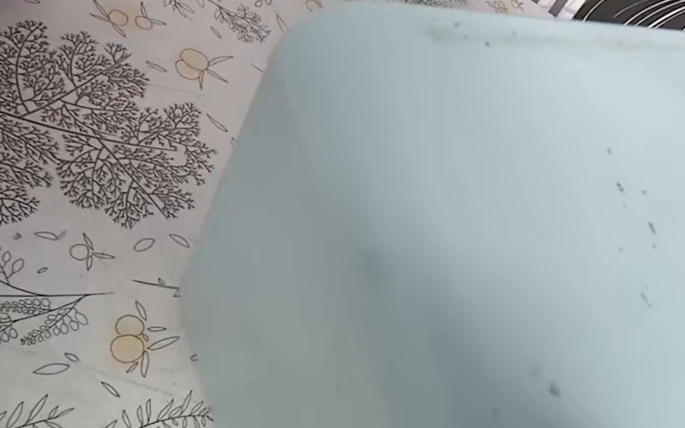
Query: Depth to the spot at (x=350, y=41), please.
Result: Close to 4.1 inches.
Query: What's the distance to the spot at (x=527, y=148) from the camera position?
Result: Estimated at 4.2 inches.
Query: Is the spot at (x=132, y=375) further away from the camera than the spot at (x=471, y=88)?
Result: yep
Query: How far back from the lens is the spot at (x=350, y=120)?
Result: I'd say 3.9 inches.
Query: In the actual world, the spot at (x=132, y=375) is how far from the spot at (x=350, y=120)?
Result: roughly 6.5 inches
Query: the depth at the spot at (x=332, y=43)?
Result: About 4.1 inches.
